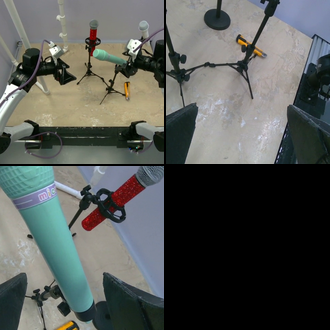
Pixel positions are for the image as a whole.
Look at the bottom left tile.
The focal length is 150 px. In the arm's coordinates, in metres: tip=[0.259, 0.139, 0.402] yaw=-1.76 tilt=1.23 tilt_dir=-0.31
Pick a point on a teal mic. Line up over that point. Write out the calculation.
Teal mic: pixel (56, 241)
Spot straight below the gripper: (65, 276)
Error right in the image ≈ -0.018 m
Error up in the image ≈ 0.021 m
Image right, in the arm's axes = (cos(yaw), sin(yaw)) = (cos(-1.76), sin(-1.76)) = (-0.188, -0.982)
Image up, in the arm's axes = (-sin(yaw), cos(yaw)) = (0.982, -0.188)
Move = error right · image right + error up · image up = -0.018 · (-0.188, -0.982) + 0.021 · (0.982, -0.188) = (0.024, 0.014) m
New position = tip + move = (0.259, 0.139) + (0.024, 0.014) = (0.283, 0.153) m
Length of the move = √(0.024² + 0.014²) = 0.028 m
Already lined up (within 0.02 m)? 0.028 ≥ 0.02, so no
